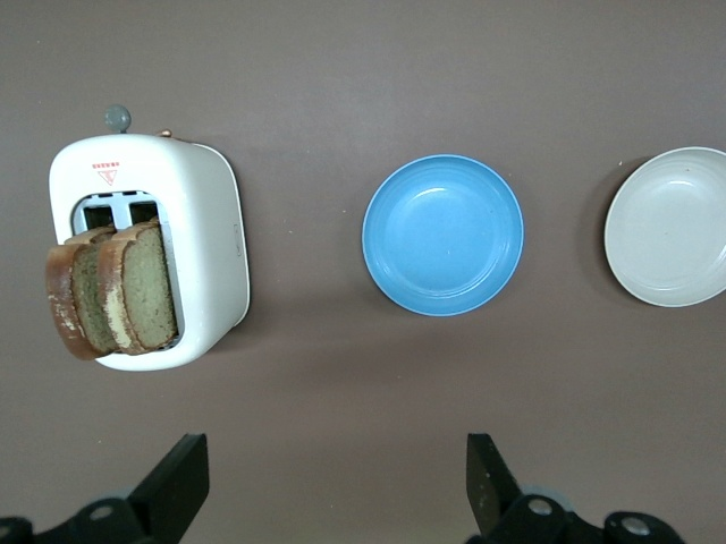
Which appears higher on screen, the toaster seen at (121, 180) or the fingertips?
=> the toaster seen at (121, 180)
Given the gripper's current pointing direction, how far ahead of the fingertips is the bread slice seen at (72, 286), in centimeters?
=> approximately 17.7 cm
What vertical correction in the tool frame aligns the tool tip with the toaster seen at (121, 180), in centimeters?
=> up by 12.8 cm
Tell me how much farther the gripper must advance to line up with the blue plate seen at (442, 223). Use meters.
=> approximately 0.399 m
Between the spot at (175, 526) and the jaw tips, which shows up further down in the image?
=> the spot at (175, 526)
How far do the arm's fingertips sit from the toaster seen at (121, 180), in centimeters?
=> approximately 34.0 cm
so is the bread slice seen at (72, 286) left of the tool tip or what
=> yes
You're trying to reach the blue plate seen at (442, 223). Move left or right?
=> right
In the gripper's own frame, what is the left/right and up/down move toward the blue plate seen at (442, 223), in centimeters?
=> right by 10.5 cm / up by 9.4 cm
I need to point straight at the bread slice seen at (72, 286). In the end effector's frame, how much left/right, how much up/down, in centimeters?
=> left by 21.8 cm / up by 3.9 cm
